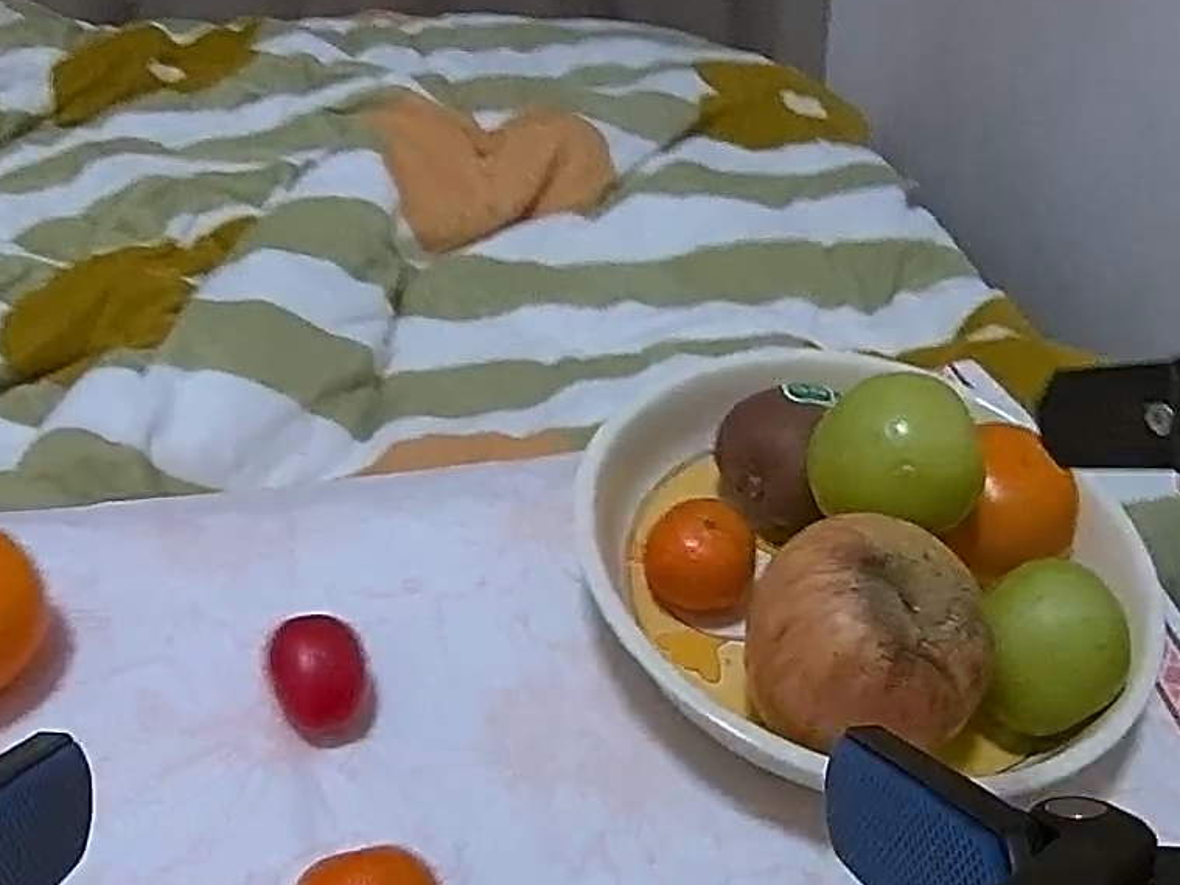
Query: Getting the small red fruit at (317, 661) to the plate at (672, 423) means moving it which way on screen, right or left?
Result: Right.
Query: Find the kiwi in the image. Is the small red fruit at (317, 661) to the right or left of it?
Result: Left.
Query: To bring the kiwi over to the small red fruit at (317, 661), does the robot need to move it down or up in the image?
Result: Down.
